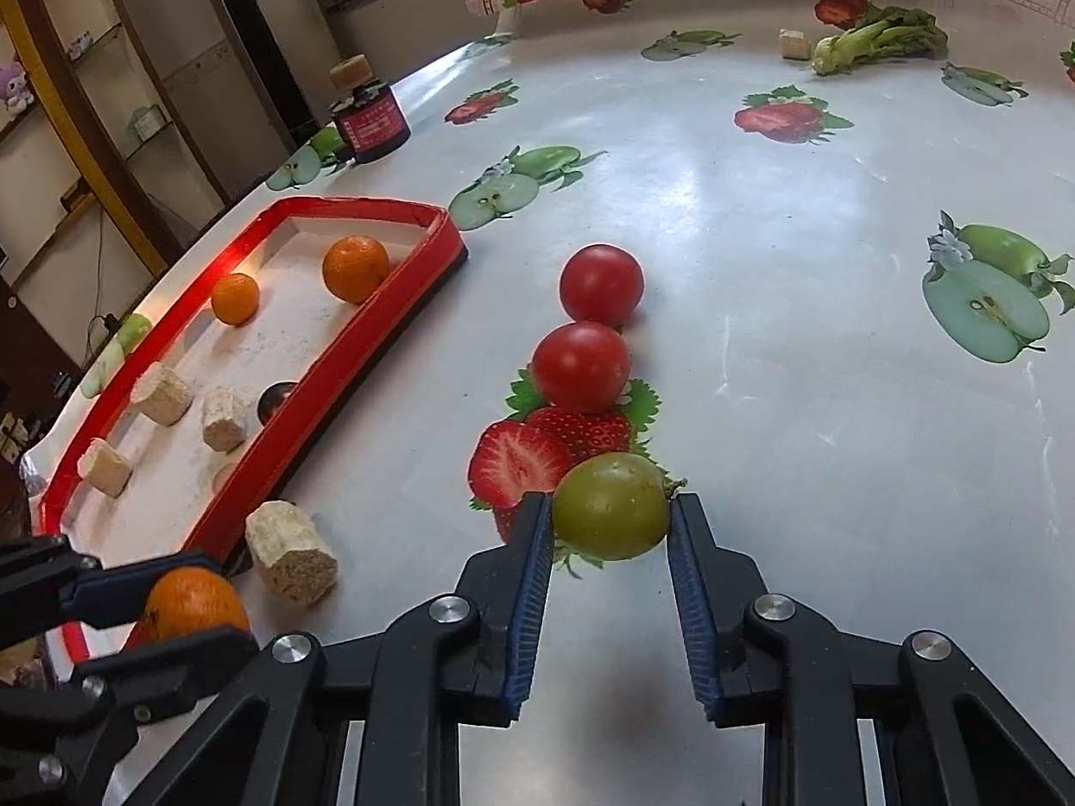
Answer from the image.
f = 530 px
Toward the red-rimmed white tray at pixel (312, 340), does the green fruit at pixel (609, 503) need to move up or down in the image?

Up.

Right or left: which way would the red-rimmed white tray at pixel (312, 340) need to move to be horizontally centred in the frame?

Right.

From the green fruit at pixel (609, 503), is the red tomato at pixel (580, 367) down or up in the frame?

Up.

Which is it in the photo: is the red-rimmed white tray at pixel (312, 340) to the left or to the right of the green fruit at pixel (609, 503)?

Left.

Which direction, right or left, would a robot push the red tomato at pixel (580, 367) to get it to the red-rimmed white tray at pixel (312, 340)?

Left.

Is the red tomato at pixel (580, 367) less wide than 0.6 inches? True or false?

False.

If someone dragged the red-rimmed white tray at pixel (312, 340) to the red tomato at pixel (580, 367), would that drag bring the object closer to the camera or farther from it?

Closer.

